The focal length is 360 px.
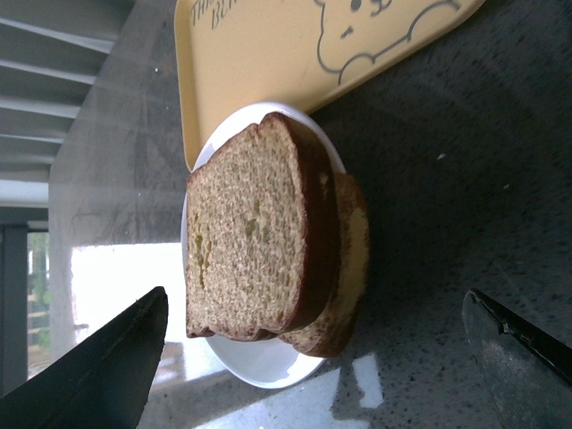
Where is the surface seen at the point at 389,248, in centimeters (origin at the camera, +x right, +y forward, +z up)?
(5.8, 20.2, -1.7)

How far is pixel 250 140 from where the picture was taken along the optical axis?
186mm

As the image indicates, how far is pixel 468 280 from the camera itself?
16.9cm

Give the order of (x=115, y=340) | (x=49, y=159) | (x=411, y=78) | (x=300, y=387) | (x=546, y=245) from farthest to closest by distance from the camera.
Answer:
(x=49, y=159) > (x=300, y=387) > (x=411, y=78) > (x=546, y=245) > (x=115, y=340)

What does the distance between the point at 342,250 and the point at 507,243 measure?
7.3cm

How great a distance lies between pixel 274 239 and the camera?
0.159 metres

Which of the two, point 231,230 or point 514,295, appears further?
point 231,230

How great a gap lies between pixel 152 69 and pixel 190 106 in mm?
167

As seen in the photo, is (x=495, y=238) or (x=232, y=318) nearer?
(x=495, y=238)

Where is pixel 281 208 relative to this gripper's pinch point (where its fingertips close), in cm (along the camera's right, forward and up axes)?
(-1.0, 5.7, 2.7)

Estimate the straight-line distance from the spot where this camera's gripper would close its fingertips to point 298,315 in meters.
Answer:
0.045

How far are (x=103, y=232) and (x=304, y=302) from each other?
0.620m

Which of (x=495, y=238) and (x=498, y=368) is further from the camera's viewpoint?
(x=495, y=238)

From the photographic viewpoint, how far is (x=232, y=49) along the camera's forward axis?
0.343m

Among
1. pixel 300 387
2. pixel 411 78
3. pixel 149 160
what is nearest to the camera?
pixel 411 78

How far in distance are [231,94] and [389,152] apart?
0.626 feet

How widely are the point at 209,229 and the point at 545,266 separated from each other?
170 millimetres

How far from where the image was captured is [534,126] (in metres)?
0.150

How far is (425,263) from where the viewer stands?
0.608 feet

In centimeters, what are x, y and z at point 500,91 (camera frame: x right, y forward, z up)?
(9.8, 16.1, 5.8)

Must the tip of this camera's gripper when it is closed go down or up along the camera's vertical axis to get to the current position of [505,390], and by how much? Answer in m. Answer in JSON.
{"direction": "down", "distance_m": 0.018}

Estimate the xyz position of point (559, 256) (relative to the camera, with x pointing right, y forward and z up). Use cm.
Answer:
(11.0, 14.3, -1.5)

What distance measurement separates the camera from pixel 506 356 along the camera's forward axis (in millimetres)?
82

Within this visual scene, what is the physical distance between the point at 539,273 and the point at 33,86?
89.7 cm

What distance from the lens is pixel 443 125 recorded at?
0.181m

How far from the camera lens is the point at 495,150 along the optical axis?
162 mm

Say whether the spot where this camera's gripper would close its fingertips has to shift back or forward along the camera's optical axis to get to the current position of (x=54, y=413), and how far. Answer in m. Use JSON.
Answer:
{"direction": "back", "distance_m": 0.043}
